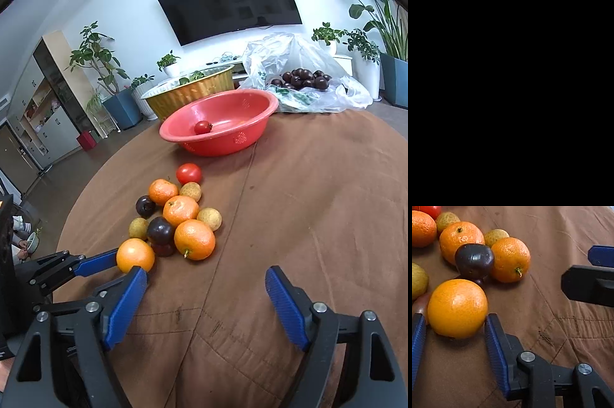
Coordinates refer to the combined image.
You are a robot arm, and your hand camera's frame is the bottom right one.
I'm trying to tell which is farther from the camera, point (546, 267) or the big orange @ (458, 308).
Point (546, 267).
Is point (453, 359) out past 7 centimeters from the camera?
Yes.
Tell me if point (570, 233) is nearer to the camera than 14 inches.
Yes.
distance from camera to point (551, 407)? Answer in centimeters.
~6.2 centimeters.
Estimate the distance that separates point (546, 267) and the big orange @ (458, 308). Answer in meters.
~0.113 meters.
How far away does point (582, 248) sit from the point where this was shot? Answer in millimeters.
~228 millimeters.
